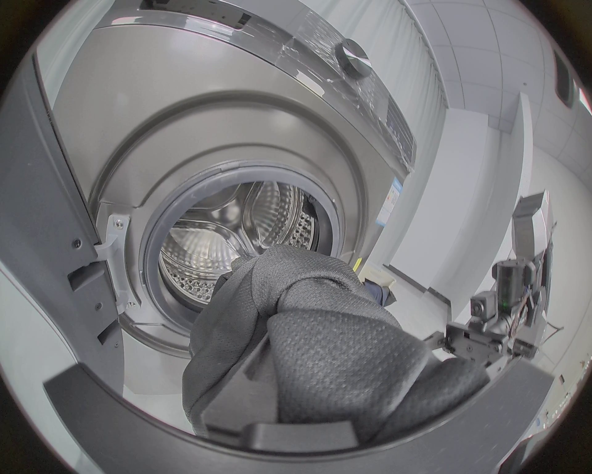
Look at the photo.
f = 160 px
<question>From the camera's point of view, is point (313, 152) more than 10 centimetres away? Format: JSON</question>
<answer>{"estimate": true}</answer>
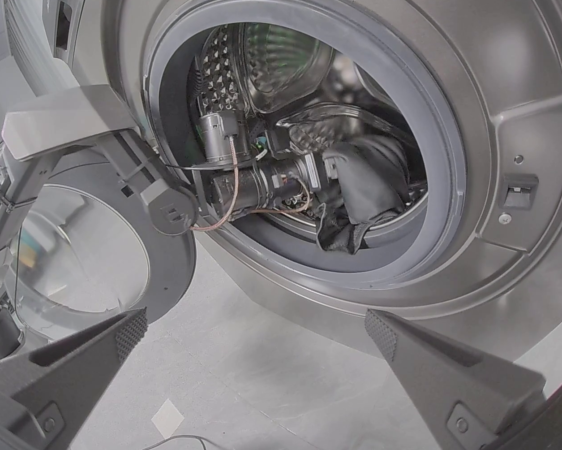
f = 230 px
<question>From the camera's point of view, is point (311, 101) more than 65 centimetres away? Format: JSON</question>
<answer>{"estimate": false}</answer>
